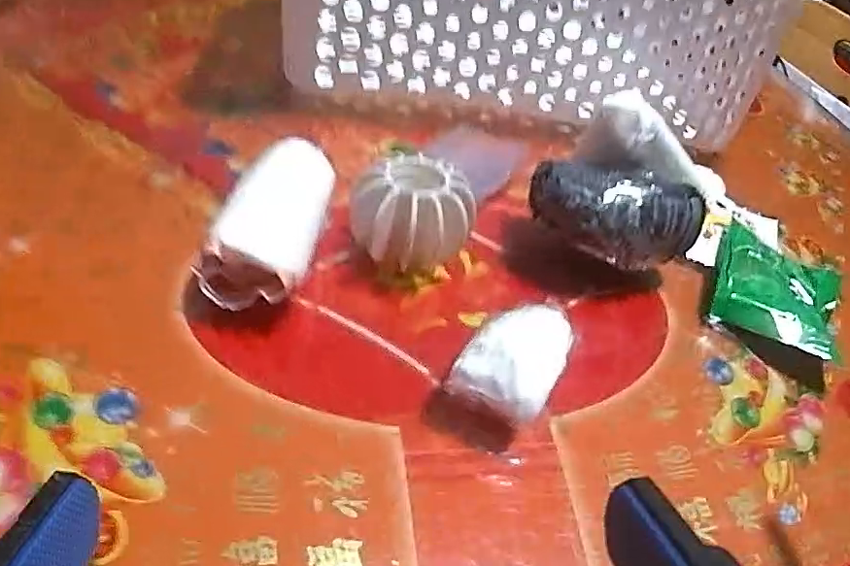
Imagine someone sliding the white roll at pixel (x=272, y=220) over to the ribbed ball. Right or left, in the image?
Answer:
Right.
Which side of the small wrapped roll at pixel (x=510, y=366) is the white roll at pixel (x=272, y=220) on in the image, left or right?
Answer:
Left.
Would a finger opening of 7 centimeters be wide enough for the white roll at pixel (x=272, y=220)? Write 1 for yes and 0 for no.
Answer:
1
